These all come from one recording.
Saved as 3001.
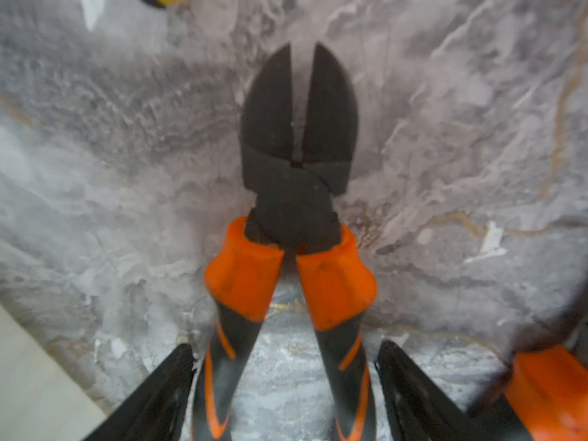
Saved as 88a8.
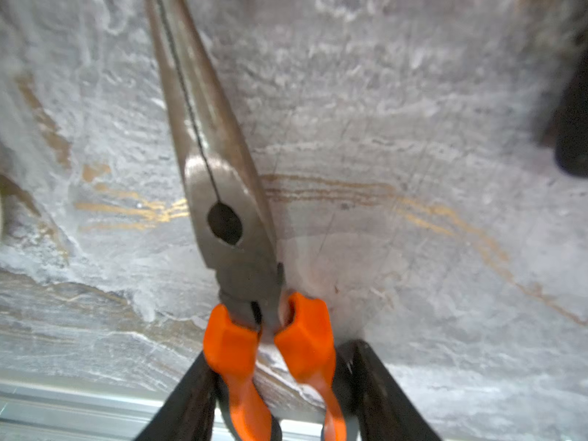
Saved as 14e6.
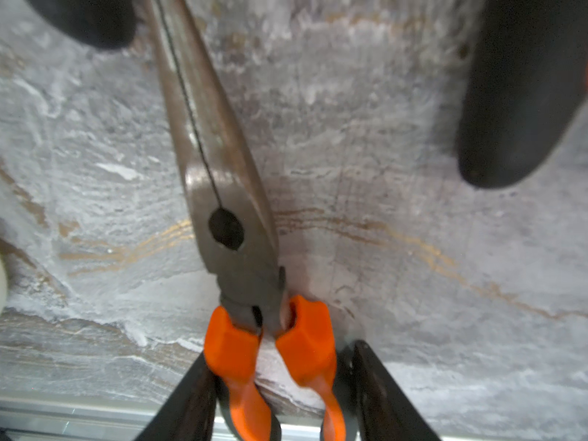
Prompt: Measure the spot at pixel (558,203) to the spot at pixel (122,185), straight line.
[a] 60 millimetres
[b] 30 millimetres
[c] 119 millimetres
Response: c

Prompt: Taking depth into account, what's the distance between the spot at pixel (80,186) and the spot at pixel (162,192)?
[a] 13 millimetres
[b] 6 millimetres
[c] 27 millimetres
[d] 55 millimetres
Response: c

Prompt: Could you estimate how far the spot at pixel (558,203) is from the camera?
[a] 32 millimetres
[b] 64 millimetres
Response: b

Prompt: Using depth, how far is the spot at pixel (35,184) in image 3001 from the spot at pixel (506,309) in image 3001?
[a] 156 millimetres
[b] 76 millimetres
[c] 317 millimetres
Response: a

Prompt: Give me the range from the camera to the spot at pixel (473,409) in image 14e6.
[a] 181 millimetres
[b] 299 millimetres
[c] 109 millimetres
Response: c

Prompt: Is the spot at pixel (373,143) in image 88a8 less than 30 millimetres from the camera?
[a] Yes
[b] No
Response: b

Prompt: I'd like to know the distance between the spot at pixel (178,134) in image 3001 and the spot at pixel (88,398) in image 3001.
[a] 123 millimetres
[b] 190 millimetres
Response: a

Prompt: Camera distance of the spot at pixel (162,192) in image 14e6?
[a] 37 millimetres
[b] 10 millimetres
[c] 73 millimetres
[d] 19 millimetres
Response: c

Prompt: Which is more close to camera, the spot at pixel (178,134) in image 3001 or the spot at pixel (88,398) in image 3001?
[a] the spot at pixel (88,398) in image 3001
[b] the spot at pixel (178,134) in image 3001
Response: b

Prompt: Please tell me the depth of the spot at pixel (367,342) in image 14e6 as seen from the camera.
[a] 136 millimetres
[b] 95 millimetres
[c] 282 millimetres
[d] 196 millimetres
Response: b

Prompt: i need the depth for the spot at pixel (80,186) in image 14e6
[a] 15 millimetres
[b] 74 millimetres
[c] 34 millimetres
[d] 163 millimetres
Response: b

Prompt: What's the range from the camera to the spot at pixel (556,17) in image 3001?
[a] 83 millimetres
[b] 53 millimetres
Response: b

